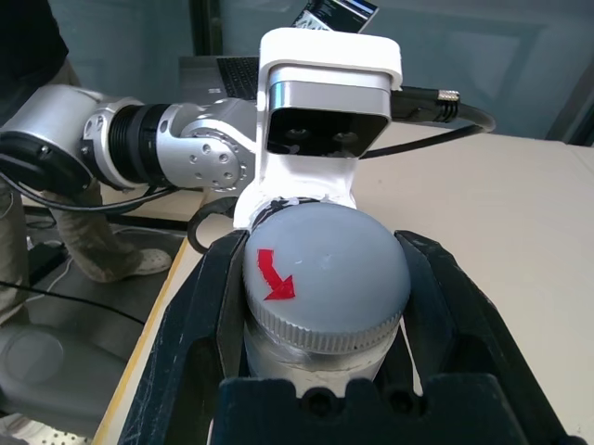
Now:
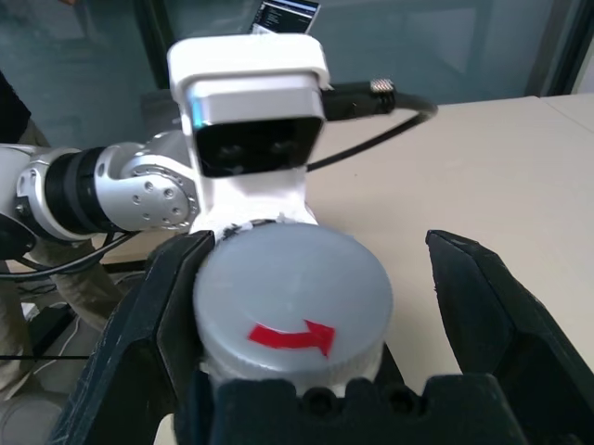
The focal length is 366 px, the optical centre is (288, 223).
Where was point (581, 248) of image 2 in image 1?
[570, 293]
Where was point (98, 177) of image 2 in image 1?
[160, 133]
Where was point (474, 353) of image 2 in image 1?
on the gripper
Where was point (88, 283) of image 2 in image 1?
[89, 229]
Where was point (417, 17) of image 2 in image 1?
[461, 38]
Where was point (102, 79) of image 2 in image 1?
[142, 32]
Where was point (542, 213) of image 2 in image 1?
[541, 253]
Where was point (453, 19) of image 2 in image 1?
[495, 47]
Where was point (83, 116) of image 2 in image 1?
[115, 64]
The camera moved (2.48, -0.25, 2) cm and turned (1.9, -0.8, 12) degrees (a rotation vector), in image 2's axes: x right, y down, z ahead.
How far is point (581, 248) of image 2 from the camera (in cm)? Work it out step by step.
In image 1: (570, 293)
Lens distortion: too large to triangulate
Depth ≈ 37.7 cm
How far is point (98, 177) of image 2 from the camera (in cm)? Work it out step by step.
In image 1: (160, 133)
Lens distortion: small
Corrected for the turn = (160, 133) rotated by (-1.9, 0.8, -12) degrees = (152, 174)
Disparity in x = 152 − 98 = 54 px
Pixels from centre = 152 − 288 = -136 px
Depth = (focal length × move right − pixels from centre × move ahead) / disparity = (366 × 2.48 − (-136) × 2) / 54 = (907.68 − (-272)) / 54 = 1179.68 / 54 = 21.8 cm
